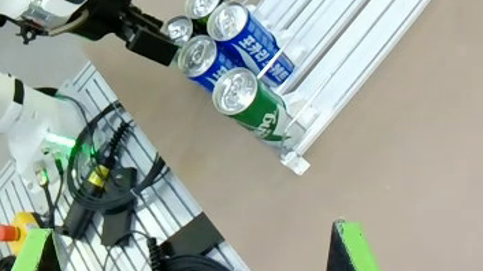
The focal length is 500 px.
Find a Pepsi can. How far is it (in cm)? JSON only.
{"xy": [201, 59], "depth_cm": 55.6}
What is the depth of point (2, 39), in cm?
302.0
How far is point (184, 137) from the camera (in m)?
0.711
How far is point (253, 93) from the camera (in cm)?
49.6
